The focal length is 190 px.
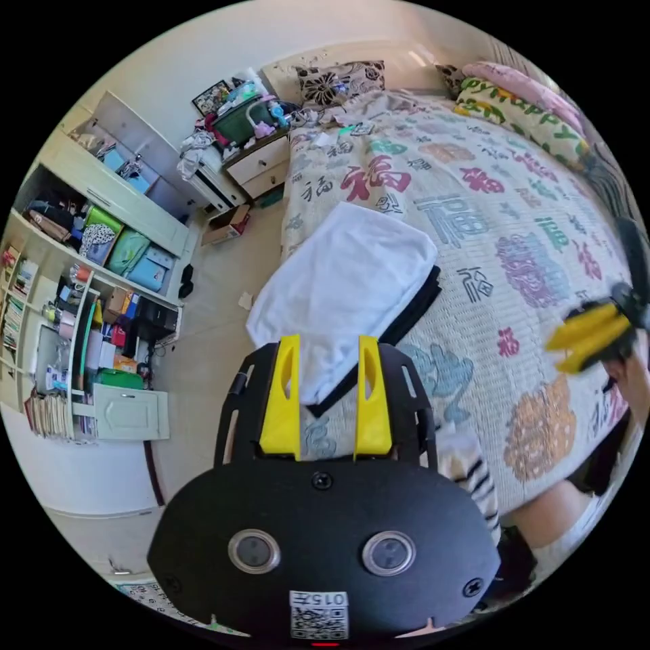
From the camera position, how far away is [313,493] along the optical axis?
0.139 ft
